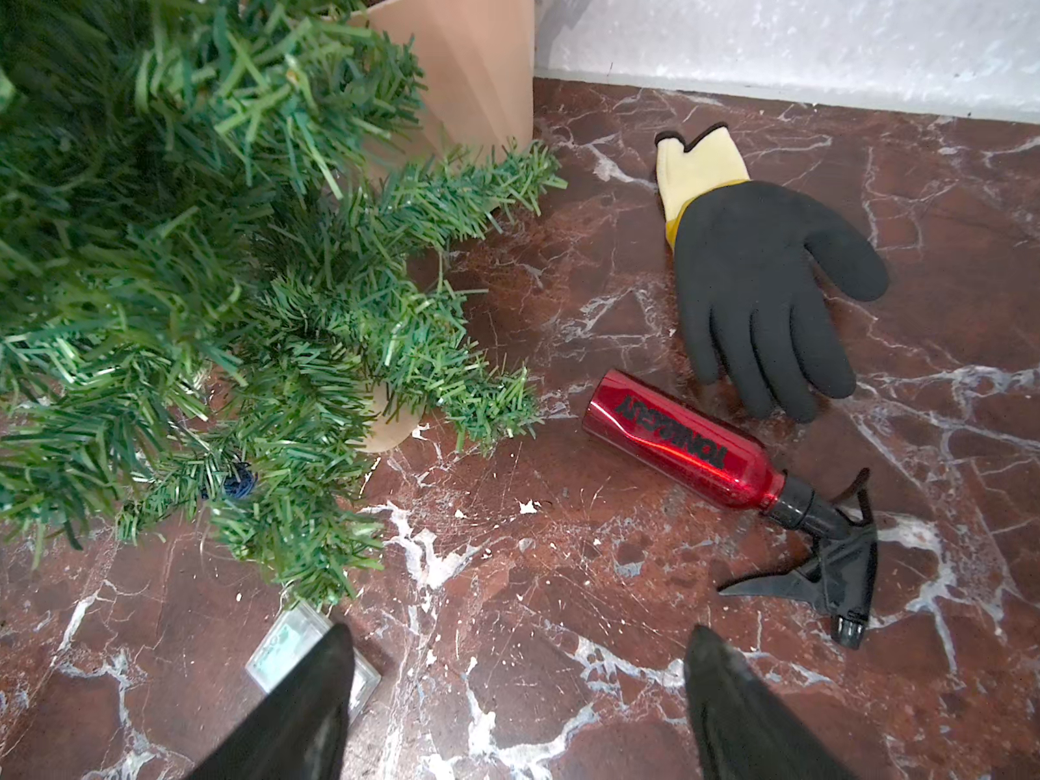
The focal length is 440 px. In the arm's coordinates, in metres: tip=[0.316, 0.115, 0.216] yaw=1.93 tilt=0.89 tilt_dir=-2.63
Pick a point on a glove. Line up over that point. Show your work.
Glove: at (740, 225)
Going straight down, the gripper lands at: (575, 613)
Gap right in the picture ≈ 0.135 m
Gap up in the picture ≈ 0.247 m
Picture right, in the arm's axes = (cos(yaw), sin(yaw)) = (cos(1.93), sin(1.93)) = (-0.352, 0.936)
Picture up, in the arm's axes = (-sin(yaw), cos(yaw)) = (-0.936, -0.352)
Move = gap right · picture right + gap up · picture up = 0.135 · (-0.352, 0.936) + 0.247 · (-0.936, -0.352) = (-0.279, 0.039) m
New position = tip + move = (0.316, 0.115) + (-0.279, 0.039) = (0.037, 0.154) m
Length of the move = √((-0.279)² + 0.039²) = 0.282 m
Lined up before moving (within 0.02 m)? 0.282 ≥ 0.02, so no
